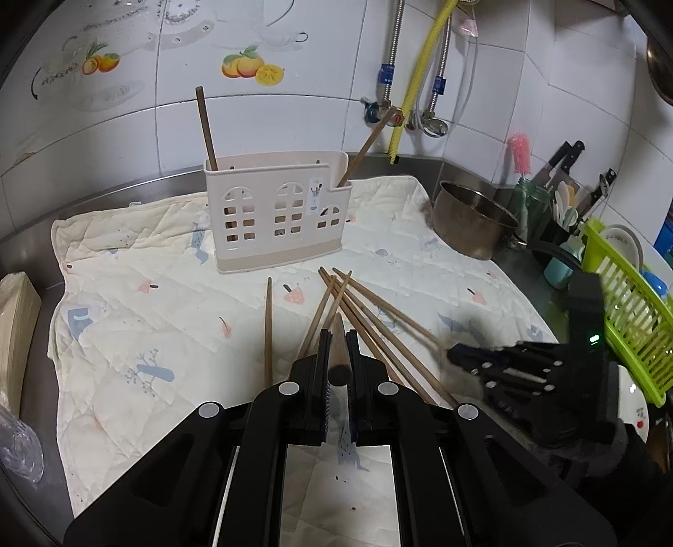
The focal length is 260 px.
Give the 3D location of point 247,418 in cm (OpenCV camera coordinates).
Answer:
(-2.5, 4.1, 6.1)

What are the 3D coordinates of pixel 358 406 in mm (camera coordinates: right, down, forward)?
(6, 41, 72)

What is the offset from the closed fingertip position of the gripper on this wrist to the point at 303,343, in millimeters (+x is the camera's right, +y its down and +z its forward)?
(-37, 40, 134)

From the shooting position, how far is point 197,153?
0.328 meters

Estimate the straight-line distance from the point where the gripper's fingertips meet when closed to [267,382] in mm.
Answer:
133

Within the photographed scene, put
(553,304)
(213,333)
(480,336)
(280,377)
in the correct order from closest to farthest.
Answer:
(280,377) → (213,333) → (480,336) → (553,304)

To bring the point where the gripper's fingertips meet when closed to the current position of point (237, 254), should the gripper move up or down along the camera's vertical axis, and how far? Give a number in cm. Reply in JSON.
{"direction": "up", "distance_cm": 5.7}

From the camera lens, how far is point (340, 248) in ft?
1.336

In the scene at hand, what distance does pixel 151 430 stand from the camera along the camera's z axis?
15.4 centimetres

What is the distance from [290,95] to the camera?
1.133ft

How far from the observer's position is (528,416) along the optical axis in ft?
0.386

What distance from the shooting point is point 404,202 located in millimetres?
560

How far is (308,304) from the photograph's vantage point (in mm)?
307

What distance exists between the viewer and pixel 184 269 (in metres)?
0.317

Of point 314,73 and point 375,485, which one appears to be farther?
point 314,73

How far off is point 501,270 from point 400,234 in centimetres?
21.9

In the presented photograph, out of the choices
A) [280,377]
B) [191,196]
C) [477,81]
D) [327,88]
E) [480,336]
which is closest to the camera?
[280,377]

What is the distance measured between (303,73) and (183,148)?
0.733 ft

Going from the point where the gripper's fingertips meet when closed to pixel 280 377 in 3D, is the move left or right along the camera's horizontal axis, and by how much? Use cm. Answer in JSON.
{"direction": "left", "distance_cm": 5.6}

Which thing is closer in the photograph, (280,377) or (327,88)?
(280,377)

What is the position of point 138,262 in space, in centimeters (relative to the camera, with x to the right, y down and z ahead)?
(-29.6, -1.4, 30.0)

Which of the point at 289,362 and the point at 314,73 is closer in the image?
the point at 289,362

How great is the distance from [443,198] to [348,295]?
27.6 centimetres

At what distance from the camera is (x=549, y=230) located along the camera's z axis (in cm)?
49.6

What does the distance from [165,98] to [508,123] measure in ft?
2.203

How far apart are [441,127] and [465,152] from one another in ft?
0.540

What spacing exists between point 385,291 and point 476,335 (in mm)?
139
